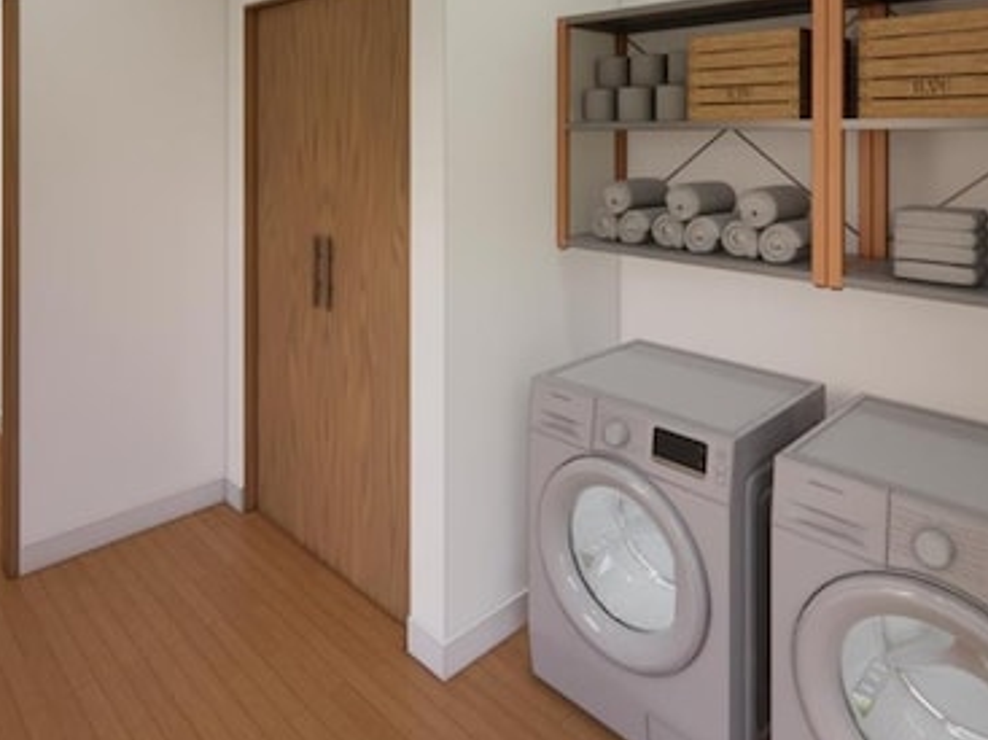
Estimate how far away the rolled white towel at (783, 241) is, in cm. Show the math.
Edges: (757, 241), (810, 241)
True size ≈ 13.7 cm
Apparent size = 810 - 757 = 53 px
Focal length ≈ 810 px
Distance from the camera = focal length · true size / apparent size = 810 · 13.7 / 53 = 209.4 cm
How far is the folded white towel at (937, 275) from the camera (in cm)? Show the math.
Edges: (891, 268), (982, 278)
True size ≈ 20.7 cm
Apparent size = √((982 - 891)² + (278 - 268)²) = 92 px
Distance from the camera = focal length · true size / apparent size = 810 · 20.7 / 92 = 182.2 cm
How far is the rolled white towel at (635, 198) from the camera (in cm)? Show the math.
Edges: (602, 201), (668, 186)
True size ≈ 21.0 cm
Apparent size = √((668 - 602)² + (201 - 186)²) = 68 px
Distance from the camera = focal length · true size / apparent size = 810 · 21.0 / 68 = 250.1 cm
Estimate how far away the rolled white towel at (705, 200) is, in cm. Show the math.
Edges: (665, 202), (736, 197)
True size ≈ 20.4 cm
Apparent size = √((736 - 665)² + (202 - 197)²) = 71 px
Distance from the camera = focal length · true size / apparent size = 810 · 20.4 / 71 = 232.7 cm
